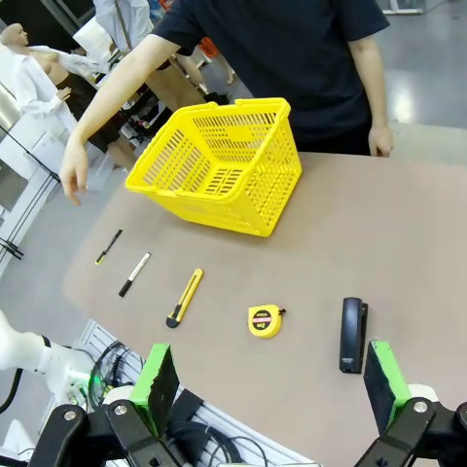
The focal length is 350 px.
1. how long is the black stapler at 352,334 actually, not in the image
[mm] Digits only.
118
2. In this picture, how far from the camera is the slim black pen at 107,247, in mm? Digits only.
1010
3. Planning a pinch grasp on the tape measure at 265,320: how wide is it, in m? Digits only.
0.061
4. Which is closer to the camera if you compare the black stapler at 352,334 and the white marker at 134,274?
black stapler
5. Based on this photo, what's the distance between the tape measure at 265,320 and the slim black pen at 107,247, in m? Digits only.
0.633
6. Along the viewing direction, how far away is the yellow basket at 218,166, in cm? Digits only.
93.4
